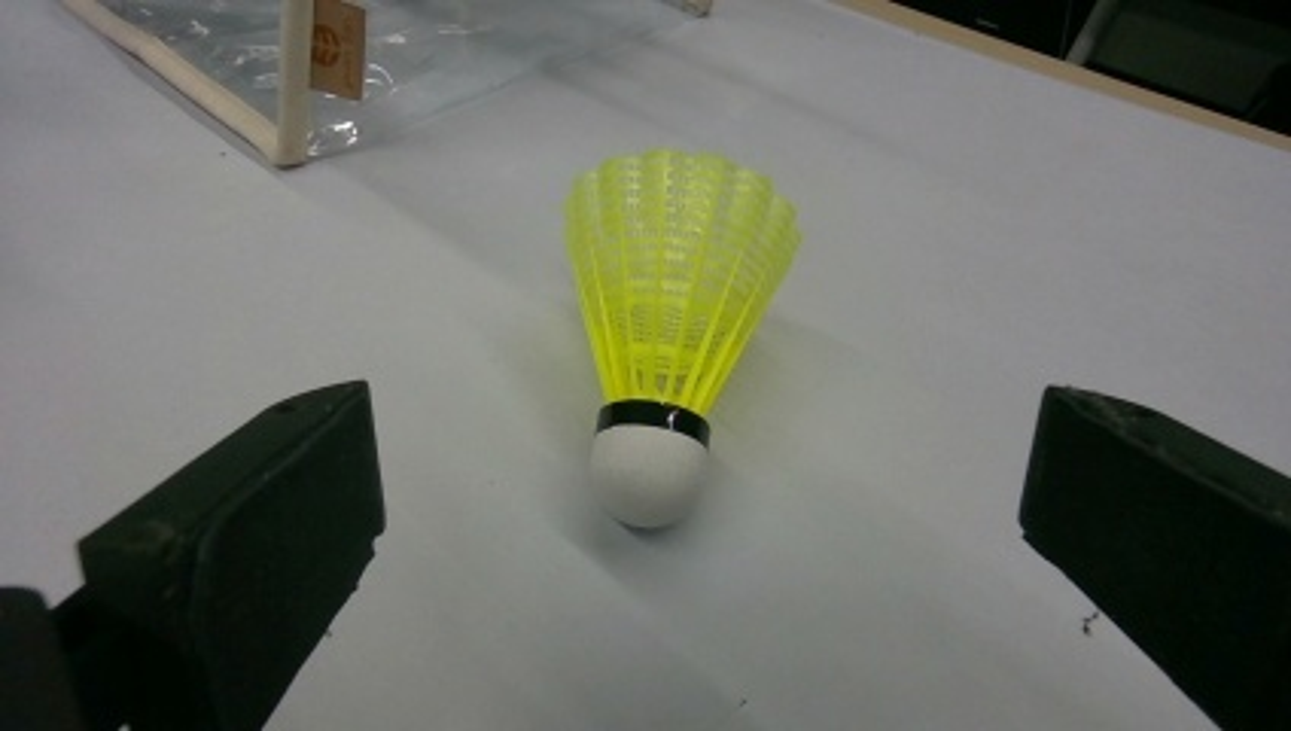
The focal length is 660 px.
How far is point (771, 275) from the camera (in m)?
0.164
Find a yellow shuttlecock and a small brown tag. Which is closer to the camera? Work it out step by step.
Yellow shuttlecock: pixel (683, 236), depth ~ 15.3 cm
Small brown tag: pixel (339, 62), depth ~ 23.0 cm
Comparison: 15.3 < 23.0
Closer: yellow shuttlecock
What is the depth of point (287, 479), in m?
0.066
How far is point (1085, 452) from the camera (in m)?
0.080
